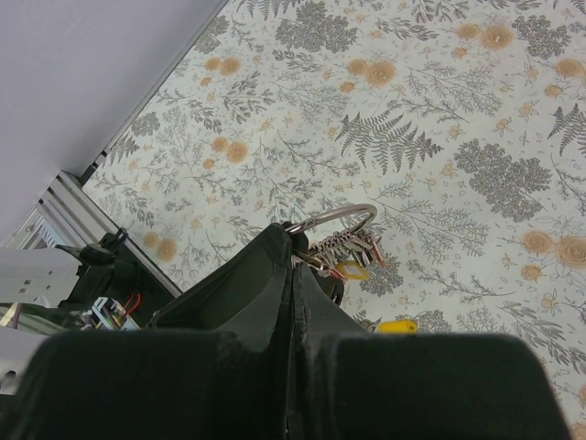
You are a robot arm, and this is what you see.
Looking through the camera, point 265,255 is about 16.4 cm away.
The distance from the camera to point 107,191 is 67.5 cm.
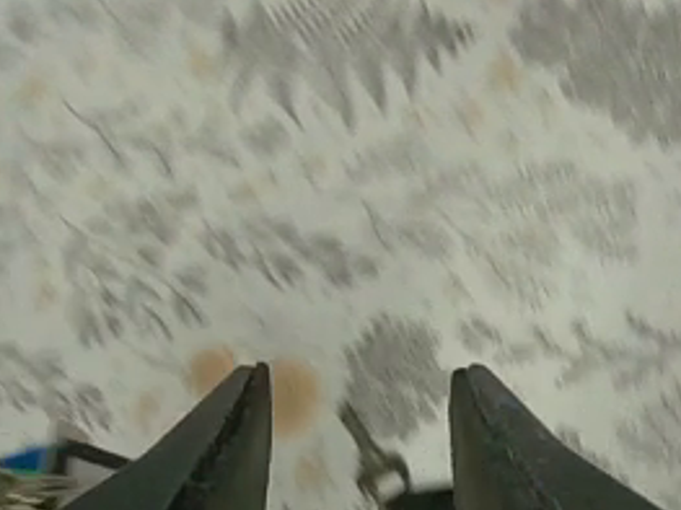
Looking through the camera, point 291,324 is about 51.9 cm away.
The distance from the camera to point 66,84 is 62.9 cm.
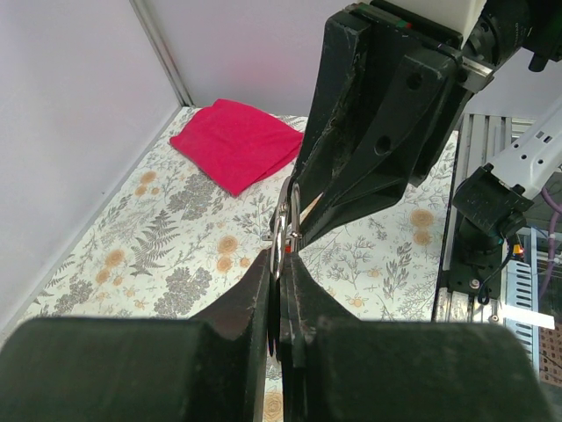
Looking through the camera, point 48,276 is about 68.8 cm away.
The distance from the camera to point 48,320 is 3.4 cm.
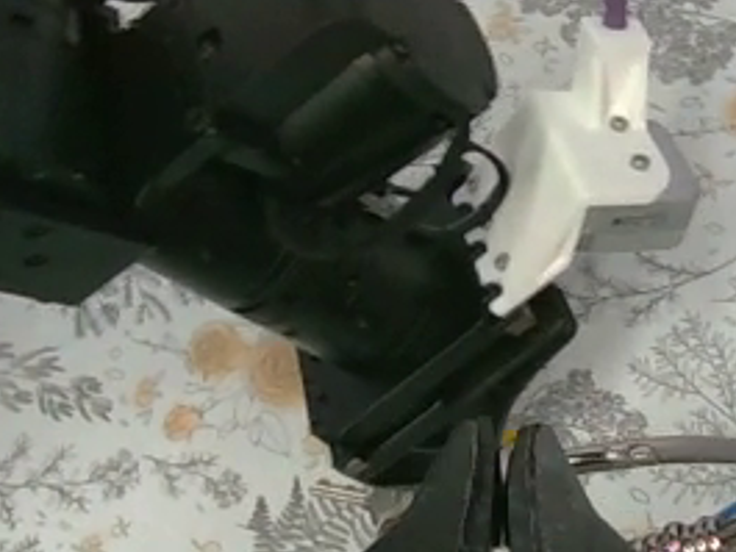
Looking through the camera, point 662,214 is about 34.5 cm away.
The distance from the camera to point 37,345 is 58.6 cm.
